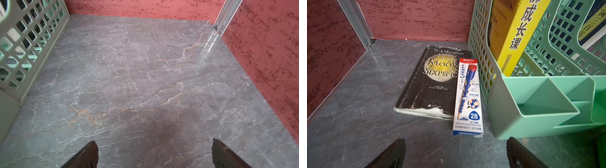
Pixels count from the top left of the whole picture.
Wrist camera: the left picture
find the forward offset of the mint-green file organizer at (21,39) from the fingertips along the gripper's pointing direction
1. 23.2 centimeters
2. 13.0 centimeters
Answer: 2
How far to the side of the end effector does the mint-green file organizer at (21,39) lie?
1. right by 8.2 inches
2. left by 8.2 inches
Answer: 2
